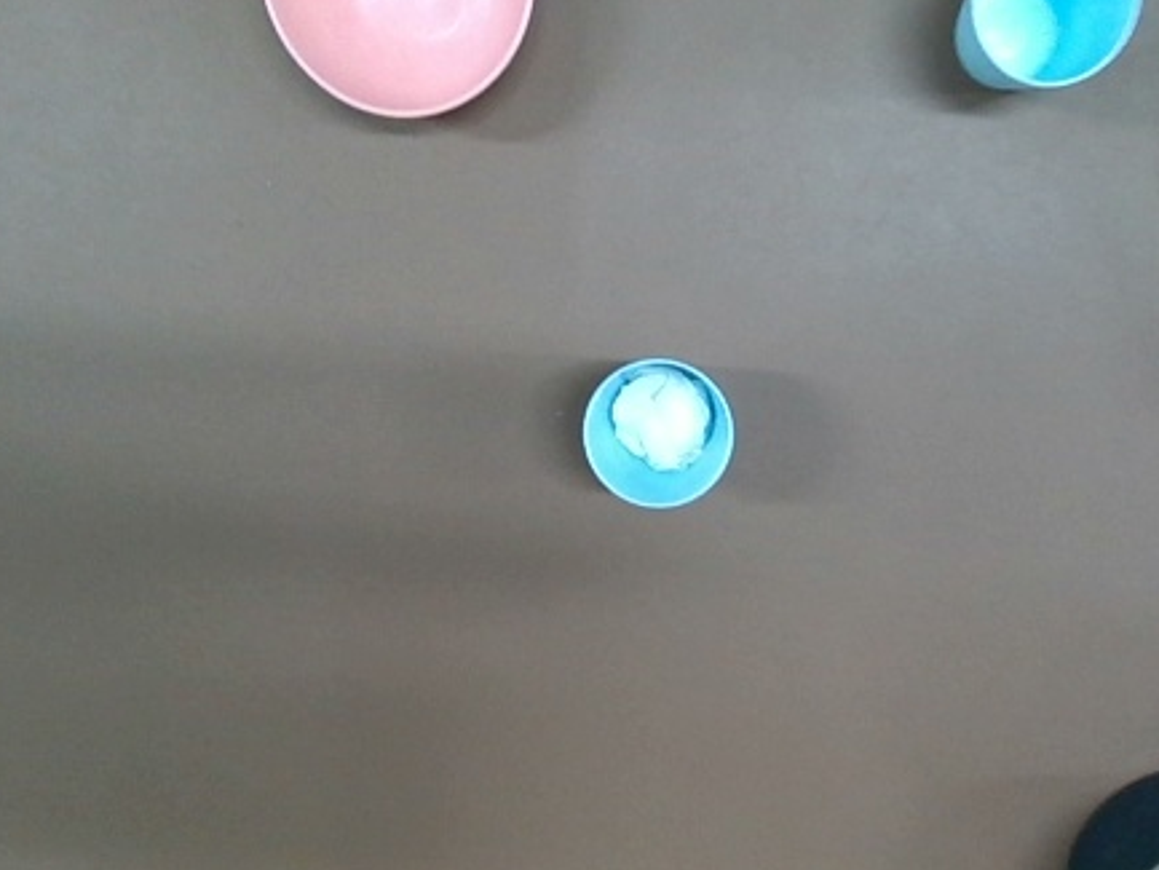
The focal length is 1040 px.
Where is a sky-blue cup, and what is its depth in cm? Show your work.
Position in the image: (625, 472)
Edges: (584, 433), (734, 433)
Apparent size = 734 - 584 = 150 px
True size ~ 8.6 cm
Distance = focal length * true size / apparent size = 1040 * 8.6 / 150 = 59.6 cm
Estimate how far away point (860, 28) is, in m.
0.555
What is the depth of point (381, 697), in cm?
67.0
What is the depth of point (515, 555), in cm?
64.2
